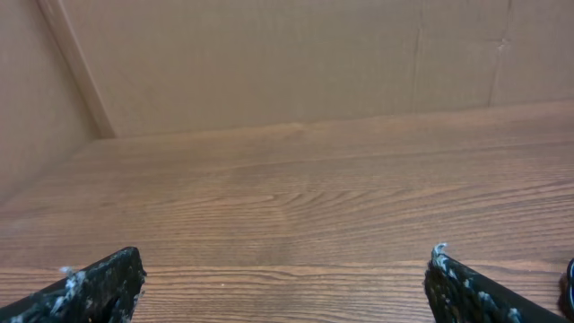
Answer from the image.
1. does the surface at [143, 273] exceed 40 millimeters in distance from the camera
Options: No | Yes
Yes
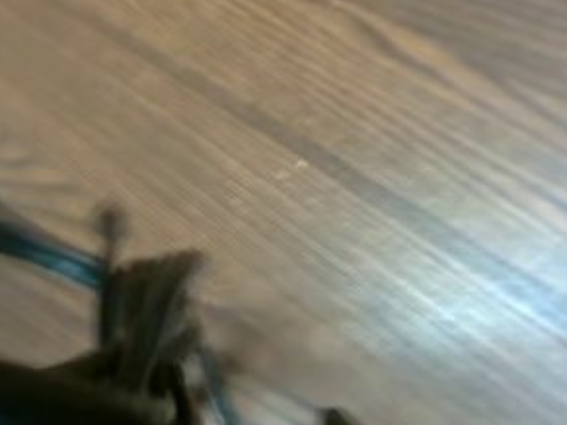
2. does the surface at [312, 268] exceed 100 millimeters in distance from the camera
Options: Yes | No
Yes
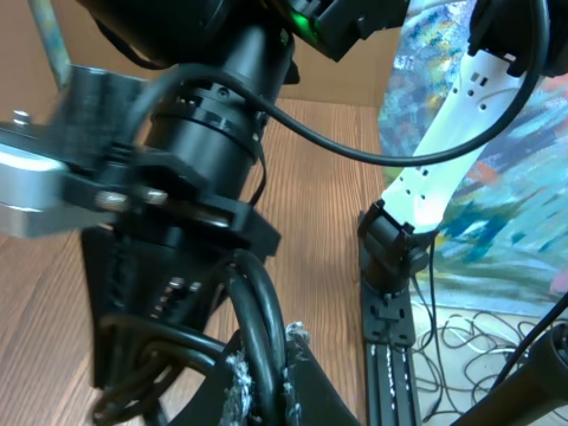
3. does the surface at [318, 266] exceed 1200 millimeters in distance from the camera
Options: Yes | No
No
